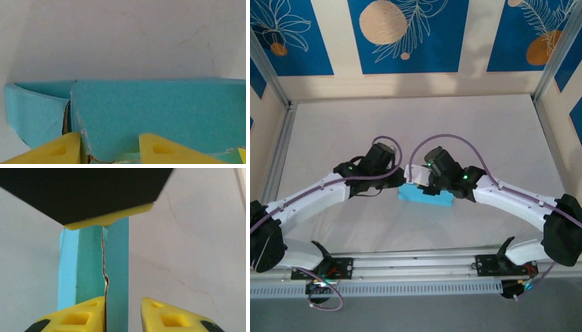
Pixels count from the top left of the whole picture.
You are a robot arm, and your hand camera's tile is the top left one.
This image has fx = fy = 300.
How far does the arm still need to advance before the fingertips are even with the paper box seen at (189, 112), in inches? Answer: 1.2 inches
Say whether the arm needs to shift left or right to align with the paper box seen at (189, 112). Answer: right
